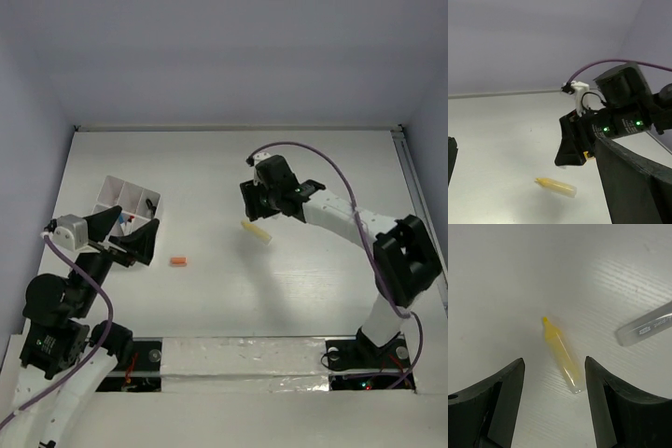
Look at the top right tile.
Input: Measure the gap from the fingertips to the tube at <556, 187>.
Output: 45.0 centimeters
